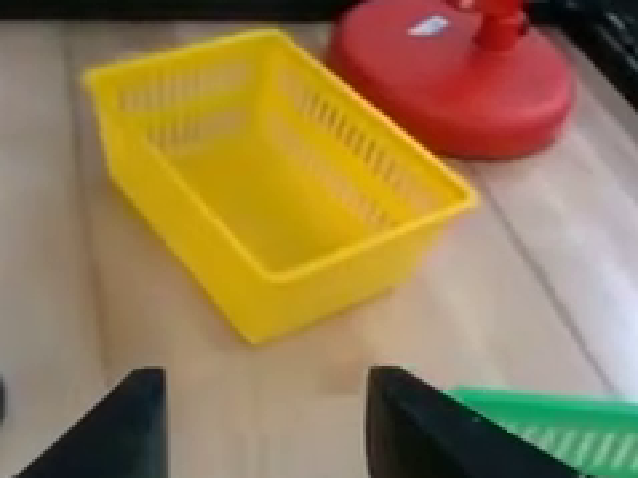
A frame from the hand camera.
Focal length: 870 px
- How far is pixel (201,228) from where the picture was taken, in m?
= 0.349
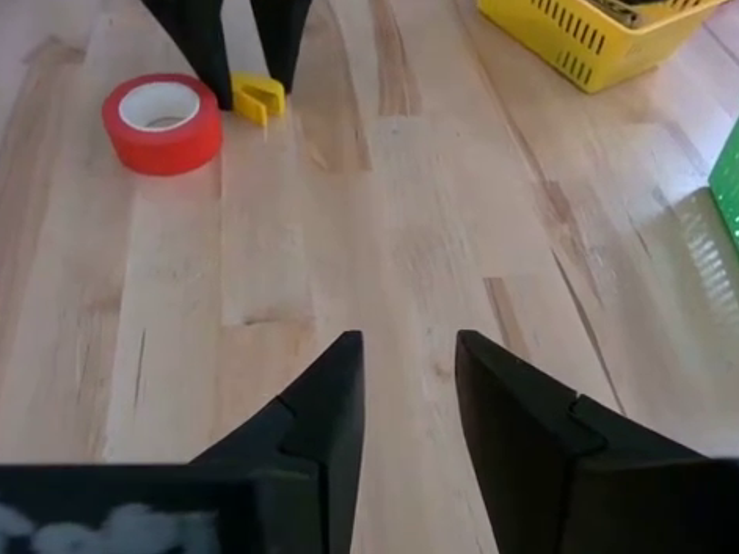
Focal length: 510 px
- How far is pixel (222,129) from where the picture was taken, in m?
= 0.310
